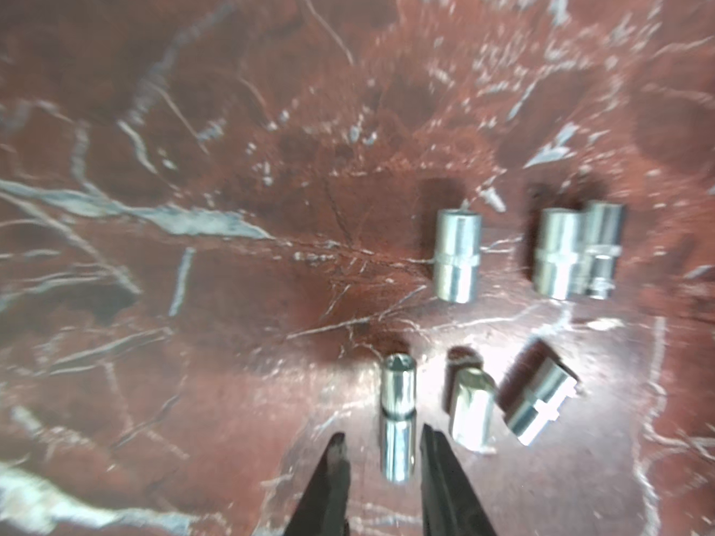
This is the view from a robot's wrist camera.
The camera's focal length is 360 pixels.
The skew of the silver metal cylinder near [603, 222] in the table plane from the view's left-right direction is 90 deg.
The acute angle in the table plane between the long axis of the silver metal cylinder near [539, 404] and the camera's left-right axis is 58 deg.
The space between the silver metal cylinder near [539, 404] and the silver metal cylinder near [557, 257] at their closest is 20 mm.
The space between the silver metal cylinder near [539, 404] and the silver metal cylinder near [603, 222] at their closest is 22 mm.
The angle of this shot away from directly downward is 17 deg.
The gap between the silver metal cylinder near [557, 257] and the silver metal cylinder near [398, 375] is 42 mm.
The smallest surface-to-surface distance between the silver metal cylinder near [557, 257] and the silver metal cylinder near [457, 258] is 18 mm.
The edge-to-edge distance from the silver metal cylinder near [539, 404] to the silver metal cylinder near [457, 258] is 35 mm.
